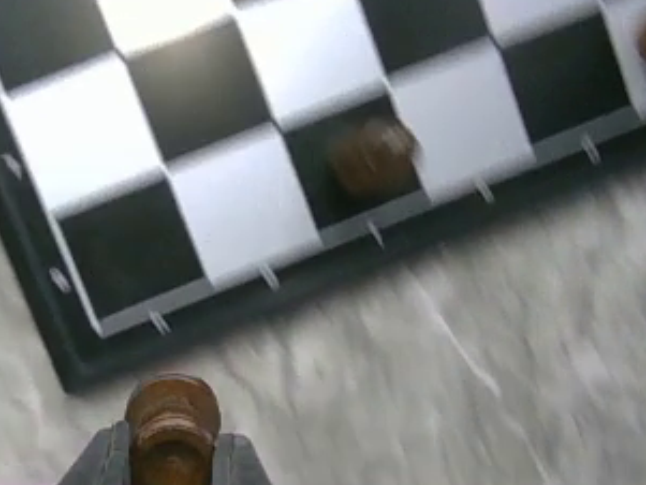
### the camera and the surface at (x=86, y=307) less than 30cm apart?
yep

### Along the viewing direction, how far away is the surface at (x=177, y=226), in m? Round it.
0.24

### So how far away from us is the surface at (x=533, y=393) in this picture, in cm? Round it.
28

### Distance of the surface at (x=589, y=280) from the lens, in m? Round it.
0.29

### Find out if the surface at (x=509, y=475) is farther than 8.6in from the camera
yep

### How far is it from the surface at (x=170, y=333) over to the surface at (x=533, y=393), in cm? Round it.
11

